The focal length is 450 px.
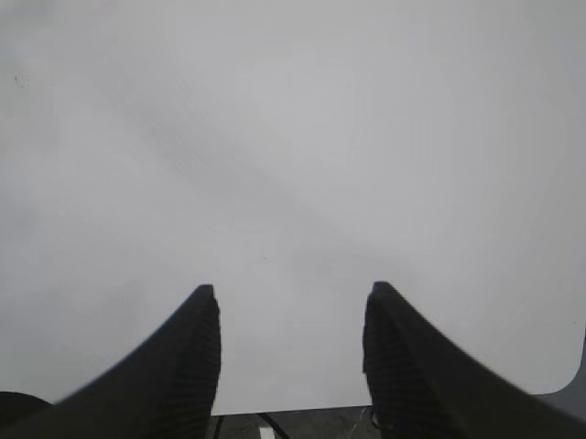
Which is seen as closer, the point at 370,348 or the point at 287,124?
the point at 370,348

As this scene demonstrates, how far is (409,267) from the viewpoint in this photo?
33.8 cm

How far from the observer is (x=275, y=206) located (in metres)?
0.307

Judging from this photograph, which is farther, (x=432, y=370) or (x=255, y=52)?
(x=255, y=52)

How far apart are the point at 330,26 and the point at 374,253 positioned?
16.2cm

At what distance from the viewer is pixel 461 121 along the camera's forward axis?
13.16 inches

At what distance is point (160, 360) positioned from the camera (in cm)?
8.1

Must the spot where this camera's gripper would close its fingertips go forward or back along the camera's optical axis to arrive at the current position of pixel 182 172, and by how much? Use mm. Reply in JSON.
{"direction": "forward", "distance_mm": 169}

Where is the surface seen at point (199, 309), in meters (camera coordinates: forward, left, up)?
(0.100, 0.021, -0.024)

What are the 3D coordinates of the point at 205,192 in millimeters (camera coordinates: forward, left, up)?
(295, 59, 6)

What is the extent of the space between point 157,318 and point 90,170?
0.104m

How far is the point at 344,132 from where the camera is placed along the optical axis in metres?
0.313

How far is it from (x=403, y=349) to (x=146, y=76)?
0.246m

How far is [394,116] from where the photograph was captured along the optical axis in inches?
12.64

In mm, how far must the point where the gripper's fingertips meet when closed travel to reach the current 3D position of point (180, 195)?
187

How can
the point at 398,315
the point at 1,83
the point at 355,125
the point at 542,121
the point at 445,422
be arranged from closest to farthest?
the point at 445,422, the point at 398,315, the point at 1,83, the point at 355,125, the point at 542,121

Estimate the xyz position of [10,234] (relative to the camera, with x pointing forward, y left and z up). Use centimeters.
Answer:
(27.0, 16.9, -1.9)

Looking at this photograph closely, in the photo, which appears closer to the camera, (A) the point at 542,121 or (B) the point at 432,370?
(B) the point at 432,370

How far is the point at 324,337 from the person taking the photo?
1.076 ft

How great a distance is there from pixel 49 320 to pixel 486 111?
1.091 feet

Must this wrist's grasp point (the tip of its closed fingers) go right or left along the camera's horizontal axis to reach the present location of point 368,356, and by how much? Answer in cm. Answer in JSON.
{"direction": "right", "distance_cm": 2.0}

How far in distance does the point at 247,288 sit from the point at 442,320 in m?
0.156

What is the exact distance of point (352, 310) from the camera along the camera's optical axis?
1.085 ft

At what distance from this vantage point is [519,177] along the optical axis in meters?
0.352

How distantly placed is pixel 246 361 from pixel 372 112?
196mm

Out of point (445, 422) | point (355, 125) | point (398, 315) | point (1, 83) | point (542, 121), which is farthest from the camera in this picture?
point (542, 121)

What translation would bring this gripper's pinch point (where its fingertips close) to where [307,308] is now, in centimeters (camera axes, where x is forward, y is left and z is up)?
(20.1, -1.0, -5.1)
